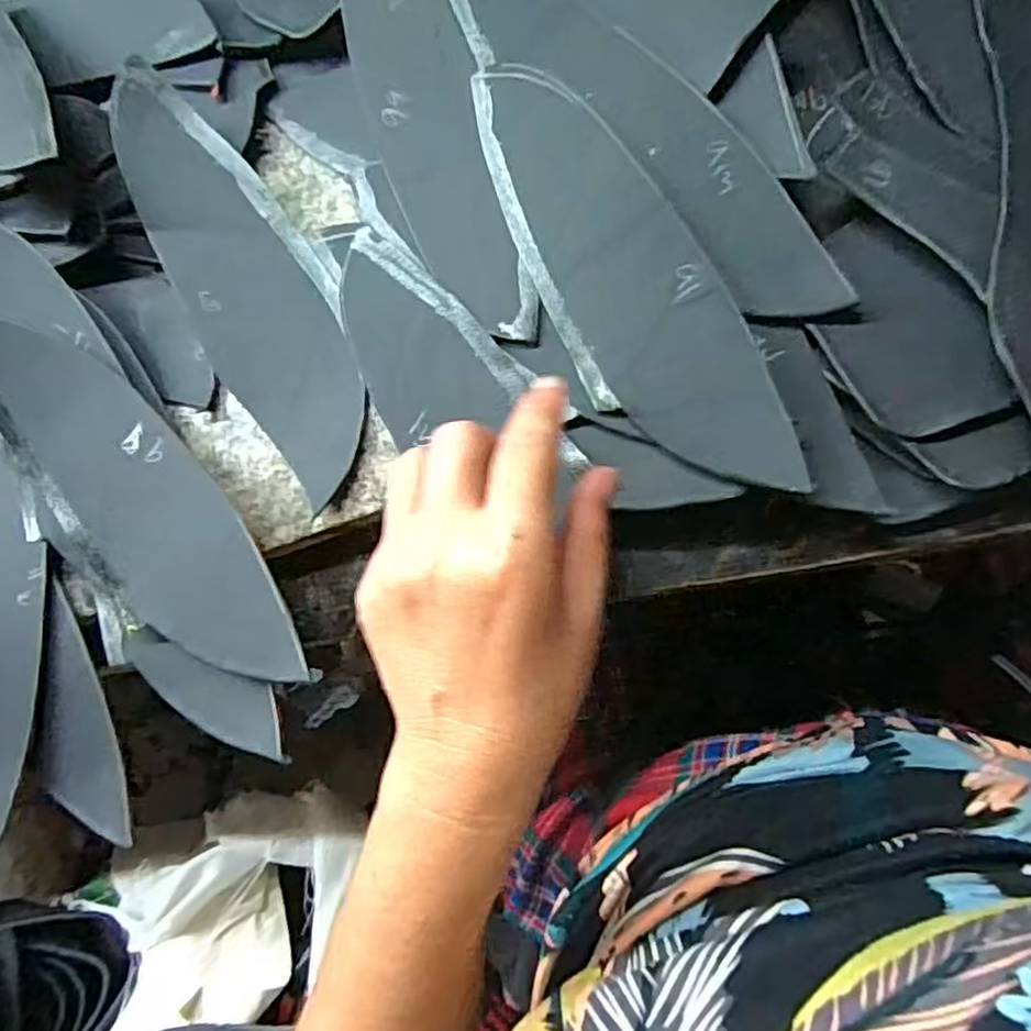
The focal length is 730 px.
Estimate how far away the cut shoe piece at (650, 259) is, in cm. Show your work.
Edges: (509, 65), (735, 480)
True size ≈ 20.3 cm
Apparent size = sqrt((735 - 509)^2 + (480 - 65)^2) = 473 px
Distance = focal length * true size / apparent size = 730 * 20.3 / 473 = 31.3 cm
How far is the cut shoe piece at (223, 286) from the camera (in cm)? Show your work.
Edges: (134, 65), (346, 481)
True size ≈ 22.1 cm
Apparent size = sqrt((346 - 134)^2 + (481 - 65)^2) = 467 px
Distance = focal length * true size / apparent size = 730 * 22.1 / 467 = 34.5 cm
